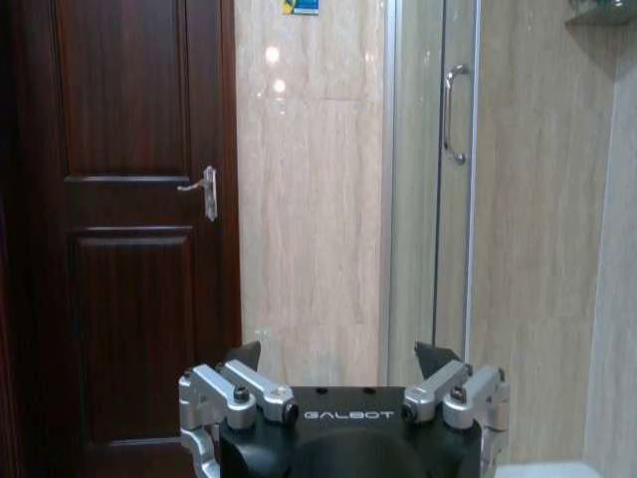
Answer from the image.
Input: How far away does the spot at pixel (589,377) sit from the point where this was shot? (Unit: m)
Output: Close to 1.37 m.
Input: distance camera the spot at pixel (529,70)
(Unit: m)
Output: The depth is 1.25 m.
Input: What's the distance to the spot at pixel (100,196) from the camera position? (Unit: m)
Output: Around 1.19 m.
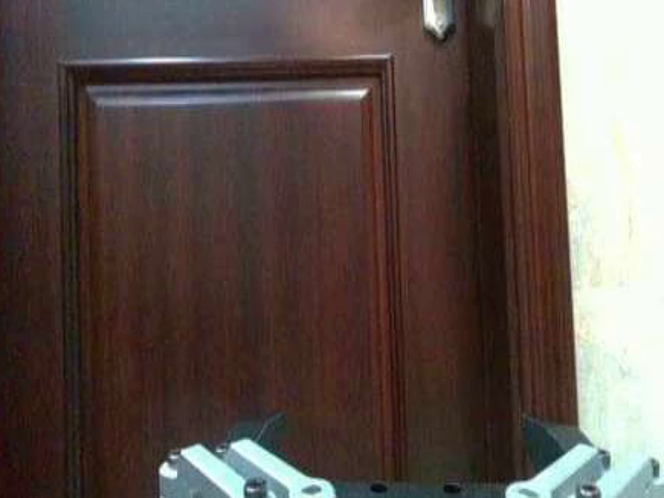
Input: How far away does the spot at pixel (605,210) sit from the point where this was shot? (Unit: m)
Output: Close to 0.61 m.
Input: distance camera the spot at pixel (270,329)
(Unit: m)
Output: The depth is 0.69 m.
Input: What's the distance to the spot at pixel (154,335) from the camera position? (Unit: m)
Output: Around 0.69 m.
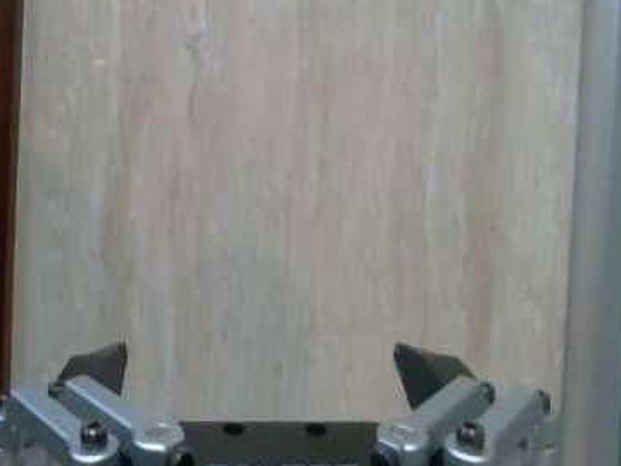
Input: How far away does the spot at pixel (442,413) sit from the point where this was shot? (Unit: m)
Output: Close to 0.15 m.
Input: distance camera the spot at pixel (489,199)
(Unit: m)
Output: The depth is 0.56 m.
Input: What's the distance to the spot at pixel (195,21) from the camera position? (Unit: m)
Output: Around 0.49 m.
